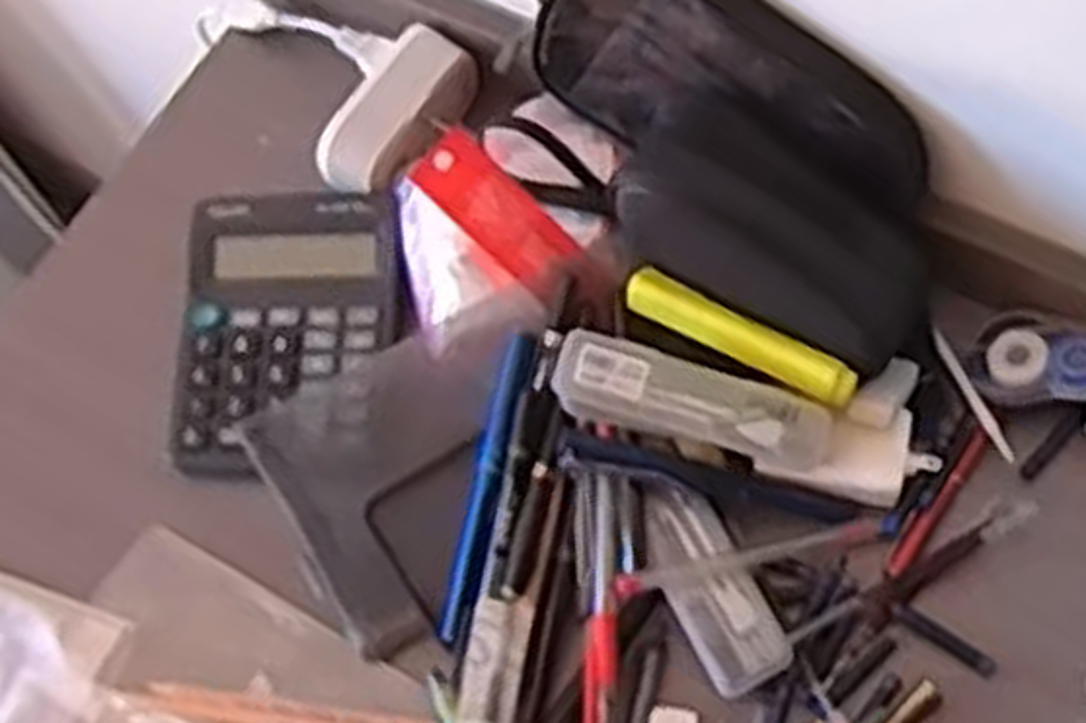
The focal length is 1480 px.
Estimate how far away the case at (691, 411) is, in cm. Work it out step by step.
Opposite edges: (554, 367), (832, 442)
Real size across the line of sight: about 12.3 cm
Apparent size = sqrt((832 - 554)^2 + (442 - 367)^2) = 288 px
Distance from the camera = focal length * real size / apparent size = 1480 * 12.3 / 288 = 63.2 cm
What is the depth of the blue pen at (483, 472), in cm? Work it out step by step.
Opposite edges: (526, 334), (444, 646)
Real size across the line of sight: about 14.1 cm
Apparent size = sqrt((526 - 444)^2 + (646 - 334)^2) = 323 px
Distance from the camera = focal length * real size / apparent size = 1480 * 14.1 / 323 = 64.6 cm
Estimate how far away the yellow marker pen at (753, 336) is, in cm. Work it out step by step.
Opposite edges: (625, 280), (856, 394)
Real size across the line of sight: about 11.3 cm
Apparent size = sqrt((856 - 625)^2 + (394 - 280)^2) = 258 px
Distance from the camera = focal length * real size / apparent size = 1480 * 11.3 / 258 = 64.8 cm
